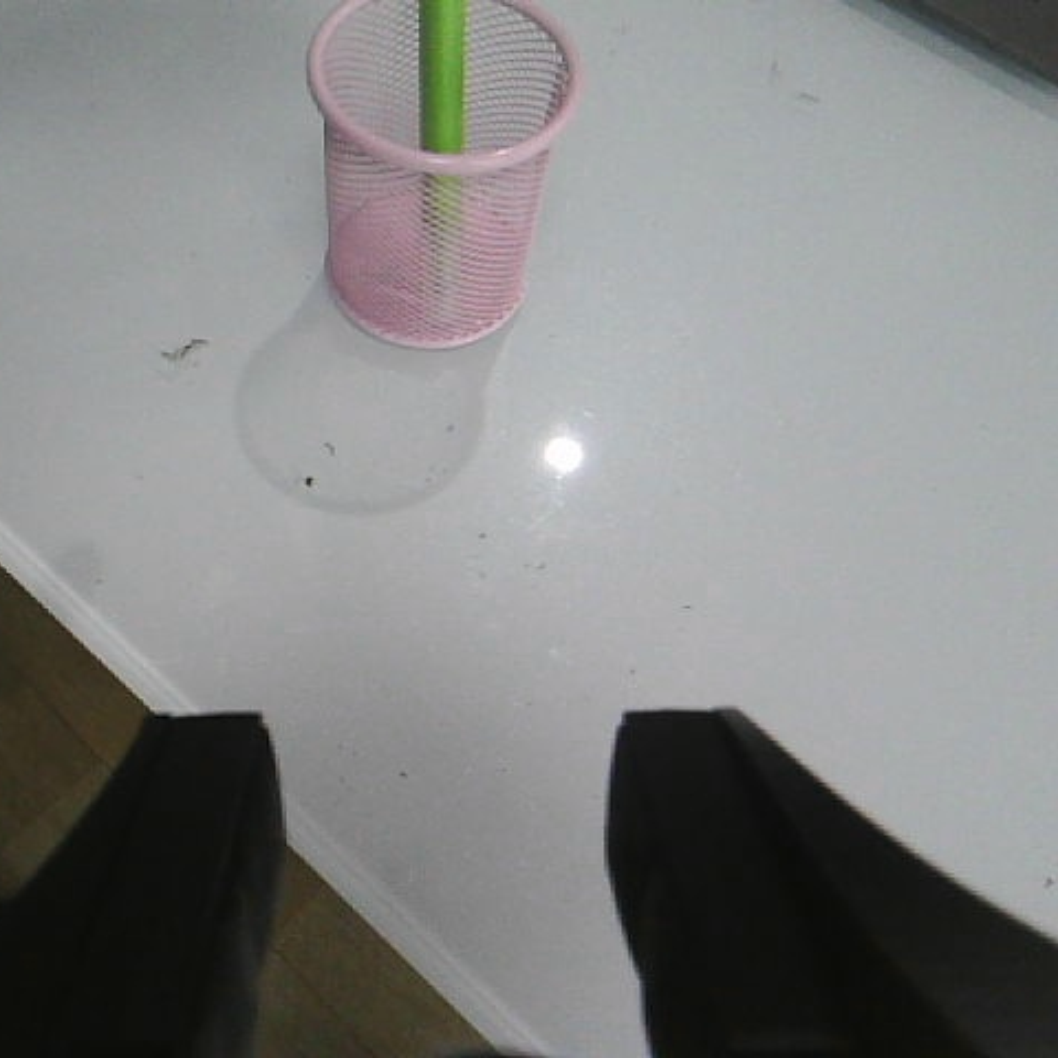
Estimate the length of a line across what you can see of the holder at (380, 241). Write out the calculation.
Physical span ≈ 7.4 cm
Edge pixels: (325, 175), (545, 175)
Span in the image = 545 - 325 = 220 px
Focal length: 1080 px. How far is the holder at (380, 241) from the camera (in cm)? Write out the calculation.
Depth = focal length * physical span / span in the image = 1080 * 7.4 / 220 = 36.3 cm
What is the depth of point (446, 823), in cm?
33.6
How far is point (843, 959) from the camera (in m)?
0.08
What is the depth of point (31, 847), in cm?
110.4
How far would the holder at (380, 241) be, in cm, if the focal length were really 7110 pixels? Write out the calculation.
Depth = focal length * physical span / span in the image = 7110 * 7.4 / 220 = 239.2 cm
